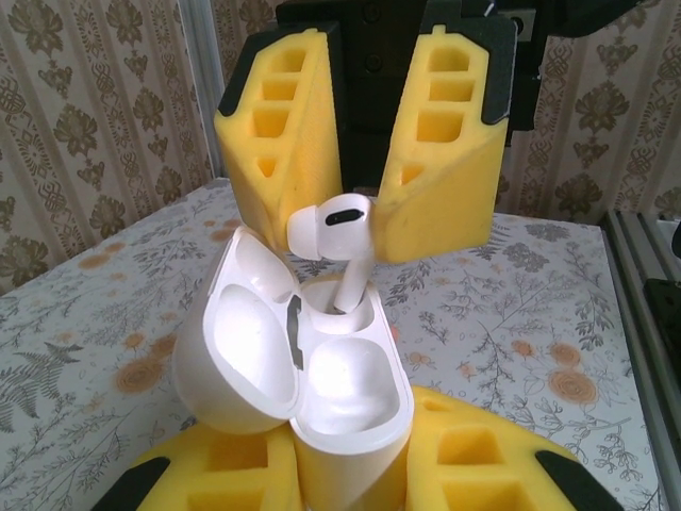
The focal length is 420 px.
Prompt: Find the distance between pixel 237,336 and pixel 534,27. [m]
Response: I get 0.132 m.

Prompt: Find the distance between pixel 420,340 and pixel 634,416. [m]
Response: I get 0.188 m.

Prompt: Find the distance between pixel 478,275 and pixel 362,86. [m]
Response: I get 0.415 m.

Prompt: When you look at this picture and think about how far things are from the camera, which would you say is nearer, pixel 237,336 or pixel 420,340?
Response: Pixel 237,336, by the look of it.

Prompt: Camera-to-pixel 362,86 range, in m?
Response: Pixel 362,86 sits about 0.147 m away.

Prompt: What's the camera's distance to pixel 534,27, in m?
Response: 0.130 m.

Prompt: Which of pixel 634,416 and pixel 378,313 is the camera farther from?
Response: That would be pixel 634,416.

